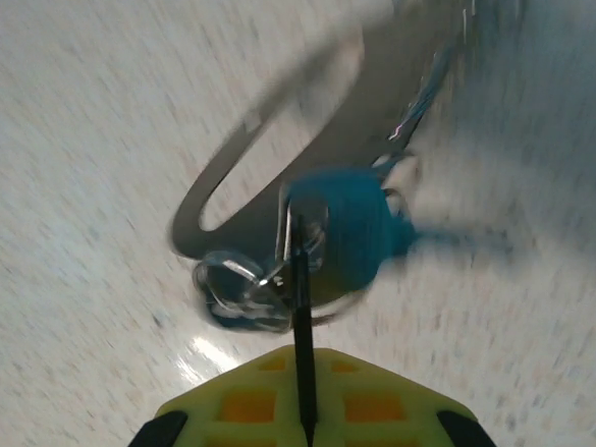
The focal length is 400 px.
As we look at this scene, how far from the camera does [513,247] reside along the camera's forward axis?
0.15 m

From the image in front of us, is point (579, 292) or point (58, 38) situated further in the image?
point (58, 38)

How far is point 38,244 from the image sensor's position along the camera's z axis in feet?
0.80

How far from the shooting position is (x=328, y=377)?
7.5 cm

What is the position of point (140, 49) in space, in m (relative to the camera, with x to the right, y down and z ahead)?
(-0.085, -0.094, 0.215)

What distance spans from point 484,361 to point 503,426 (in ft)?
0.08

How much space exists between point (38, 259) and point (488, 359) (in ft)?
0.82

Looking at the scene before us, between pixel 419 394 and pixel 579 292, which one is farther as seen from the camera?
pixel 579 292

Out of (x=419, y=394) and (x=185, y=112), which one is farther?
(x=185, y=112)

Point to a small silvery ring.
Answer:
(227, 283)

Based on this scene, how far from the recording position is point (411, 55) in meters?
0.16

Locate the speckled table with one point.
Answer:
(79,125)

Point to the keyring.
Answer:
[380,105]

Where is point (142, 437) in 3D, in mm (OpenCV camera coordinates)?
(-22, 31, 58)

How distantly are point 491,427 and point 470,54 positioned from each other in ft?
0.48

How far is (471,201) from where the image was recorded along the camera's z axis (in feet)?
0.51

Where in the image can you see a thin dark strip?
(300,298)

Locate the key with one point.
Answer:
[349, 242]

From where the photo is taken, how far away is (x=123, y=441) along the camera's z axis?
0.22 meters

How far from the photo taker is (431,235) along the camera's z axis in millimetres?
160

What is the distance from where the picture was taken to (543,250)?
146mm

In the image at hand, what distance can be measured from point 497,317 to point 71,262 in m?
0.22
